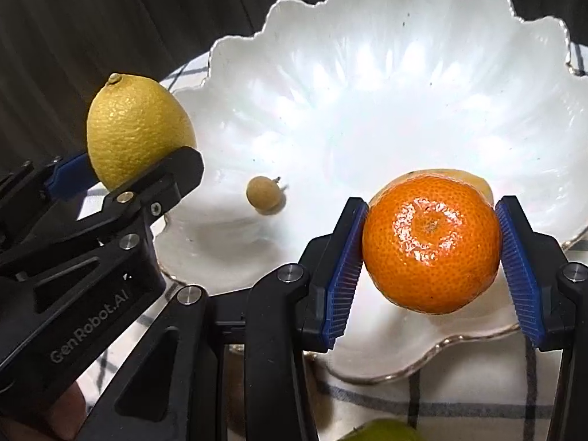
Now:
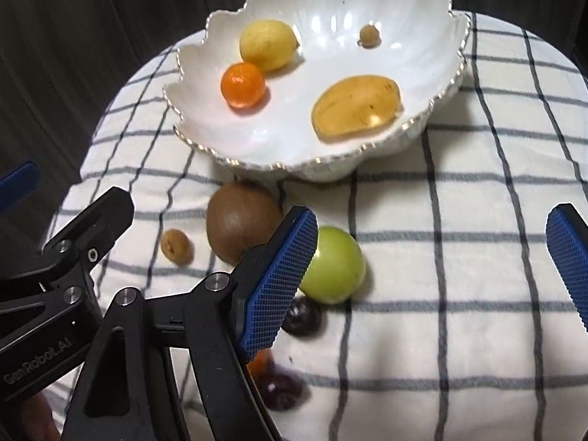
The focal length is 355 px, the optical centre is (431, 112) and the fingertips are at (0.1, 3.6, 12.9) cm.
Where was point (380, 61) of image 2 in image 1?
[456, 124]
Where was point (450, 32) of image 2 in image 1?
[569, 97]
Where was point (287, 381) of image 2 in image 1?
out of view
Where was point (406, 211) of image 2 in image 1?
[491, 377]
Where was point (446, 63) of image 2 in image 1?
[560, 147]
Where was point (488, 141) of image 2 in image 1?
out of view
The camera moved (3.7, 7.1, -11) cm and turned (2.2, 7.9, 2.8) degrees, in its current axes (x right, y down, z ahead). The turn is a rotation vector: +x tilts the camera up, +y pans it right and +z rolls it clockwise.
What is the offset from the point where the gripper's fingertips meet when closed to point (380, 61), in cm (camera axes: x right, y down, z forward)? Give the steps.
Same point in image 1: (456, 124)
Lens distortion: small
With the camera's turn undone = (456, 124) rotated by (-2.2, -7.9, -2.8) degrees = (408, 138)
Disparity in y = 138 - 61 = 77 px
Pixels from centre = 138 - 112 = 26 px
Depth = (focal length × move down - pixels from centre × move ahead) / disparity = (355 × 7.1 - 26 × (-11)) / 77 = (2520.5 - (-286)) / 77 = 2806.5 / 77 = 36.4 cm
Right of the camera = (x - centre x) × depth / focal length = (380 - 431) × 36.4 / 355 = -5.2 cm
Down from the camera = (y - centre y) × depth / focal length = (61 - 112) × 36.4 / 355 = -5.2 cm
Offset = (right, down, depth) - fingertips = (-5.2, -5.2, 36.4) - (0.1, 3.6, 12.9) = (-5.3, -8.8, 23.5) cm
Between the fingers? no
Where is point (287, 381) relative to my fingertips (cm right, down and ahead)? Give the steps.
Same point in image 1: out of view, so can't triangulate
Estimated depth ≈ 14.5 cm
Right of the camera ≈ -8.1 cm
Down from the camera ≈ 15.2 cm
Offset = (right, down, depth) - fingertips = (-8.1, 15.2, 14.5) - (0.1, 3.6, 12.9) = (-8.2, 11.6, 1.6) cm
Between the fingers? no
